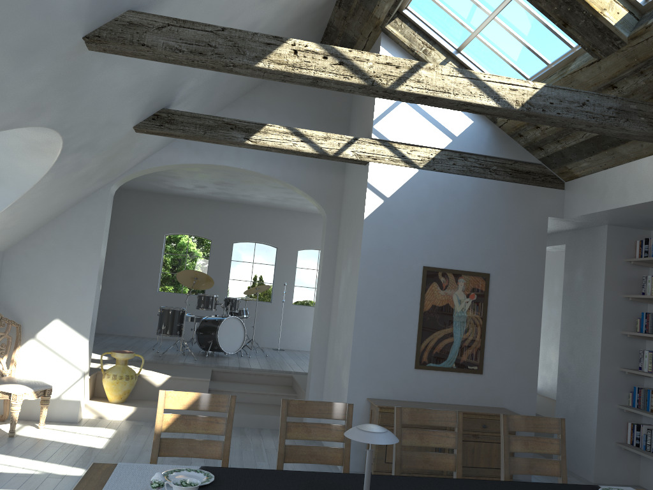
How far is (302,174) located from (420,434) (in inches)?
158

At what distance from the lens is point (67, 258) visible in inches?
253

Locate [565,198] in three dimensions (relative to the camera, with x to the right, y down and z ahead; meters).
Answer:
(2.60, -0.50, 6.15)

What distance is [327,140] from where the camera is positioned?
5.77 metres

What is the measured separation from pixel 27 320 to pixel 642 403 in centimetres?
669

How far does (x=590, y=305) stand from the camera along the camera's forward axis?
638 centimetres

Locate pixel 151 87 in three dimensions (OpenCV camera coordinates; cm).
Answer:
(-151, -136, 488)

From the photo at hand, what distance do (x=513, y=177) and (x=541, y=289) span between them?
124 cm

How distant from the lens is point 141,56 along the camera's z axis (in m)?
3.68

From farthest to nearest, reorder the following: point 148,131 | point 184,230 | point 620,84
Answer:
1. point 184,230
2. point 148,131
3. point 620,84

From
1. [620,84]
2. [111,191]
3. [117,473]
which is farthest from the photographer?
[111,191]

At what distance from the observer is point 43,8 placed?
9.86 ft

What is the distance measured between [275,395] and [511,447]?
4433 mm

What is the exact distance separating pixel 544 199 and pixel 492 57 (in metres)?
1.62

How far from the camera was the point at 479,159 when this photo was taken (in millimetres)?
6059

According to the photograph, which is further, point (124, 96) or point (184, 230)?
point (184, 230)

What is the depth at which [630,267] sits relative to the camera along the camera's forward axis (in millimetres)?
6255

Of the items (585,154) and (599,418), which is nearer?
(585,154)

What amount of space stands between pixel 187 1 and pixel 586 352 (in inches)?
213

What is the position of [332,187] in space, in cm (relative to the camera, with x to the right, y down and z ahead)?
(8, -72, 703)

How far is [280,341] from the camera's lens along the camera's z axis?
11.9 meters

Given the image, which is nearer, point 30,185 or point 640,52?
point 640,52

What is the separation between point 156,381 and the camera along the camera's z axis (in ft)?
23.5
